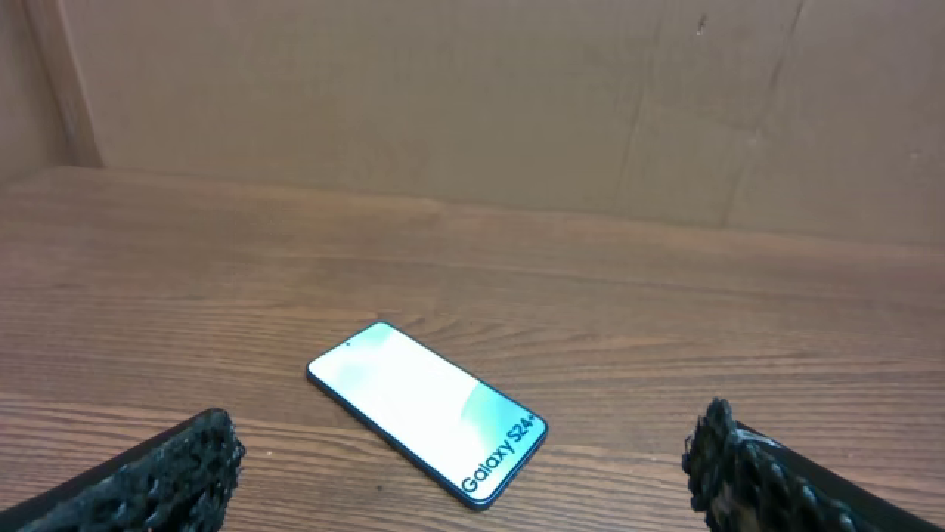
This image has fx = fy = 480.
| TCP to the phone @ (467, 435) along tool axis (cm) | 14 |
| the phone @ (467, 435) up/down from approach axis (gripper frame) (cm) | down 15 |
